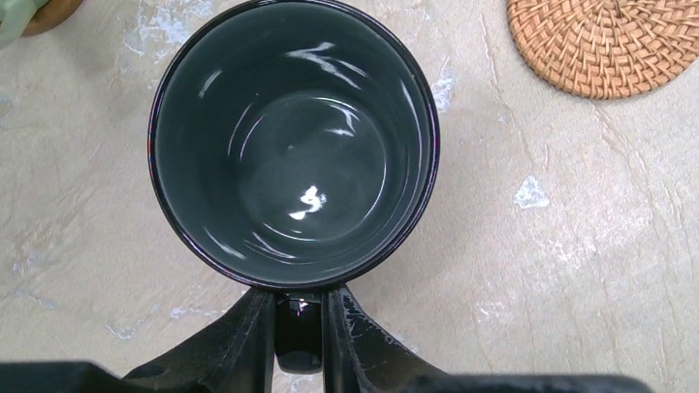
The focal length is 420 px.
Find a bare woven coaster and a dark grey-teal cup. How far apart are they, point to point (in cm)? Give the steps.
Bare woven coaster: pixel (609, 37), depth ≈ 20.2 cm
Dark grey-teal cup: pixel (295, 128), depth ≈ 16.3 cm
Offset across the image ≈ 16.1 cm
Depth offset = 20.2 - 16.3 = 3.9 cm
Total distance = √(offset across the image² + depth offset²) = √(16.1² + 3.9²) = 16.6 cm
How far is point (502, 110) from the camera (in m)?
0.212
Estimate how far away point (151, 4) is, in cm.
22.2
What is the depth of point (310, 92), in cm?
15.7
